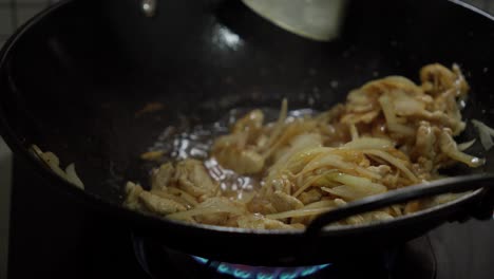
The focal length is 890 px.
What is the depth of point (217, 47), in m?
0.655
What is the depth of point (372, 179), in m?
0.519
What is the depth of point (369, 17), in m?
0.635
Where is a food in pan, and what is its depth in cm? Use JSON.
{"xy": [318, 159], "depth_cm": 52.8}
